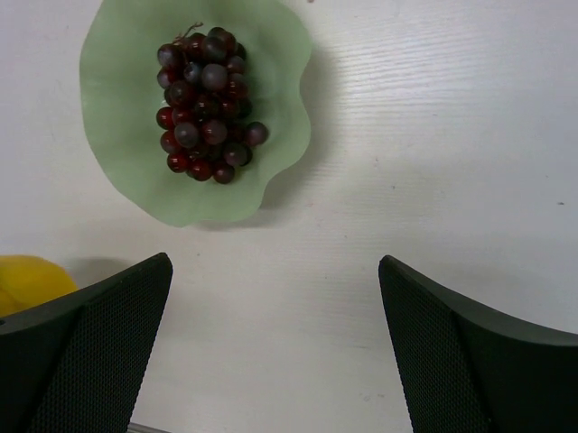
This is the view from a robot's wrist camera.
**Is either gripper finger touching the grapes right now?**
No, both fingers are clear of the grapes.

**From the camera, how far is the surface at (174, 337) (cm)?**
Roughly 42.3 cm

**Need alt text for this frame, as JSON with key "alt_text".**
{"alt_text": "Wrist camera view of dark red grapes in a pale green dish on a light surface, with black gripper fingers at the bottom and part of a yellow object at the left edge."}

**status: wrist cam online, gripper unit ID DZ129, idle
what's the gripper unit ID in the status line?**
Unit ID is DZ129

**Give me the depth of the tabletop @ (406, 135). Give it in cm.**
Roughly 29.8 cm

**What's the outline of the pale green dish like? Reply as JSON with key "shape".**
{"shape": "roundish with a wavy edge"}

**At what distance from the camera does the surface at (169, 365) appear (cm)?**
Roughly 43.4 cm

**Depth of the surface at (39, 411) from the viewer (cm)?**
Roughly 7.3 cm

